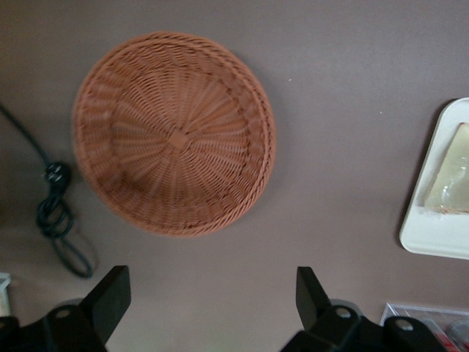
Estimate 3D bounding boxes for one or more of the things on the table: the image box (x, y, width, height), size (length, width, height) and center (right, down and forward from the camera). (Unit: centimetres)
- brown wicker basket: [73, 32, 203, 204], [28.2, 28.0, 5.9], [-8.6, -5.3, 43.3] cm

